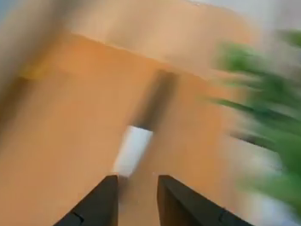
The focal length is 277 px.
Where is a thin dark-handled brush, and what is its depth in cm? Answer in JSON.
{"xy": [139, 134], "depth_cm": 23.5}
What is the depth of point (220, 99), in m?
0.255
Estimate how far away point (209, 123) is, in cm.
24.2
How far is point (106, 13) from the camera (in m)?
0.308
